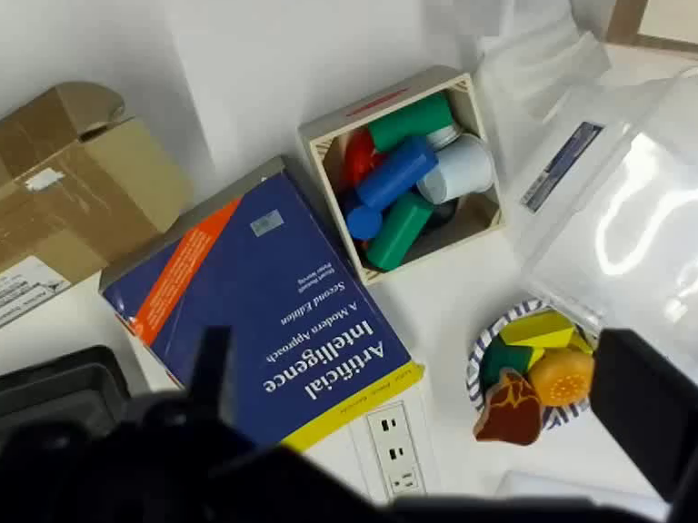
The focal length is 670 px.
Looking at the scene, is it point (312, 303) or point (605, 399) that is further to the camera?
point (312, 303)

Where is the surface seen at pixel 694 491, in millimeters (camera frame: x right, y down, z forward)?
(46, 31, 94)

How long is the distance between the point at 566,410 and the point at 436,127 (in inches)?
13.37

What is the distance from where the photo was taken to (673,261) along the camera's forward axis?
67.9 cm

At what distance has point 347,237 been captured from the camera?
0.53 m

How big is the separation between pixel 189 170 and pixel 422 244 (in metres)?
0.20

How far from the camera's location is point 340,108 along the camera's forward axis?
55.6 cm

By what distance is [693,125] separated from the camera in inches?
24.76

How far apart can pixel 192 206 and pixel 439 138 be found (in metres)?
0.21

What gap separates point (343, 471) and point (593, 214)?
1.144 ft

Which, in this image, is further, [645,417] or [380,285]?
[380,285]

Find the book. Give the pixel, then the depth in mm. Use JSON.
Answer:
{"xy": [281, 301], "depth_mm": 549}

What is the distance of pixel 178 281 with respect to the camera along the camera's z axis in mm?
527

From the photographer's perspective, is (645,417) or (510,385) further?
(510,385)

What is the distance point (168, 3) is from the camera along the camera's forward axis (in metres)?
0.50

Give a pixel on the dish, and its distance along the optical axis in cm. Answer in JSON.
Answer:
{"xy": [474, 369], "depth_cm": 62.8}

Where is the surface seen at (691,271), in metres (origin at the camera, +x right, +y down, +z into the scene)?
(0.332, 0.010, 0.687)

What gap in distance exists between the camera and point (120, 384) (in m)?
0.58

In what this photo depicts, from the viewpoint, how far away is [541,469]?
0.74m

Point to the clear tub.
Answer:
(653,212)
